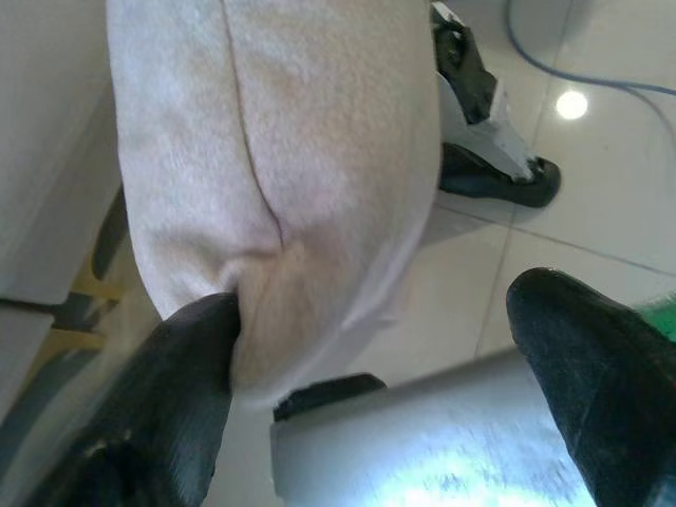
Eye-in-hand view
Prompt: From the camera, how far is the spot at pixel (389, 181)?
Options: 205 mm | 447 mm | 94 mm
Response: 94 mm

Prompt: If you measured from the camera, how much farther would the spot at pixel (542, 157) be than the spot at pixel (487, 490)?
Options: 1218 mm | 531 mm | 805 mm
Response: 531 mm

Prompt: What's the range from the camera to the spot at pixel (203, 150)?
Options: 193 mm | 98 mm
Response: 98 mm

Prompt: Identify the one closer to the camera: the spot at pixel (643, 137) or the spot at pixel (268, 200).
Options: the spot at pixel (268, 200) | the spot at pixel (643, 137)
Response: the spot at pixel (268, 200)

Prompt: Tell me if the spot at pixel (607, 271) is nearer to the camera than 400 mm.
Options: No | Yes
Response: No

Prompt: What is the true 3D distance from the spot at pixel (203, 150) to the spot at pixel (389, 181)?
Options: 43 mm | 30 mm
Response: 43 mm

